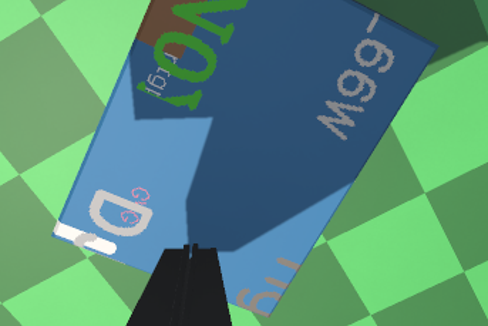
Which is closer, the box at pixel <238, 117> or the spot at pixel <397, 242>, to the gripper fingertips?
The box
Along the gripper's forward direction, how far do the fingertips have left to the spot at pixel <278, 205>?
1.1 centimeters
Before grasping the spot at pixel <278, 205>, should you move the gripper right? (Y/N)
Y
